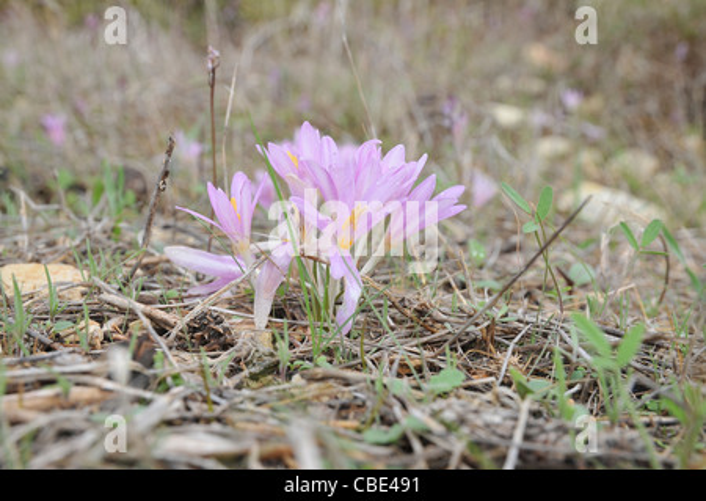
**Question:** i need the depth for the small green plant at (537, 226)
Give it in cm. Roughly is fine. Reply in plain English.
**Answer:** The small green plant at (537, 226) is at a depth of 37 cm.

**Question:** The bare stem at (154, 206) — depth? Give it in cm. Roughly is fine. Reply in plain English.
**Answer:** The distance from the camera to the bare stem at (154, 206) is 37 cm.

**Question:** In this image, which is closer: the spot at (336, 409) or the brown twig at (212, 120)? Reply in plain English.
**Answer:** Of the two, the spot at (336, 409) and the brown twig at (212, 120), the one nearest the camera is the spot at (336, 409).

